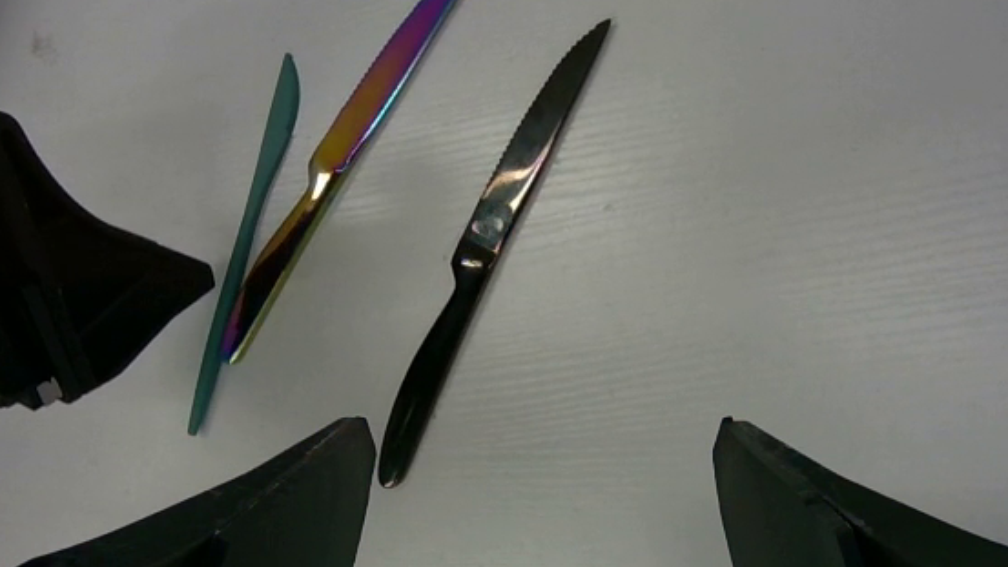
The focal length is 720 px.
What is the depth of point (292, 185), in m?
0.334
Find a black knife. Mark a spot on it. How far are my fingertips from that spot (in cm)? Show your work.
Where the fingertips would meet: pixel (538, 434), depth ≈ 14.9 cm
Black knife: pixel (514, 181), depth ≈ 29.8 cm
Forward = object depth − fingertip depth = 29.8 − 14.9 = 14.9 cm
Right of the fingertips ≈ -1.0 cm
Down from the fingertips ≈ -8.4 cm
Total distance = √(forward² + right² + down²) = √(14.9² + (-1.0)² + (-8.4)²) = 17.1 cm
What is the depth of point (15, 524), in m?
0.390
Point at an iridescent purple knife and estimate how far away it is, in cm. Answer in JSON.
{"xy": [372, 99], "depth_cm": 31.9}
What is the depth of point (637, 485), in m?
0.284
